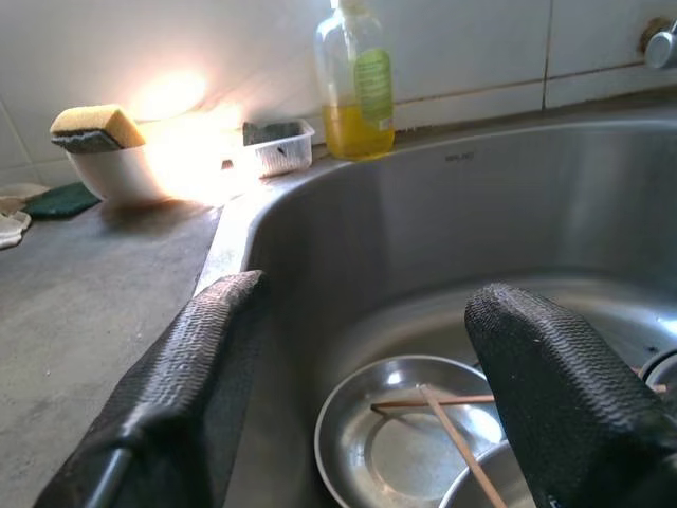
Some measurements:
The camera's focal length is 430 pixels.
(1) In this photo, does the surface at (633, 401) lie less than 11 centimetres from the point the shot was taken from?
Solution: Yep.
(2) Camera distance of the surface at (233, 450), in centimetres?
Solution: 7.2
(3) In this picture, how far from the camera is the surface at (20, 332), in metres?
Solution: 0.232
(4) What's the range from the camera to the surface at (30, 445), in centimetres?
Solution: 15.9
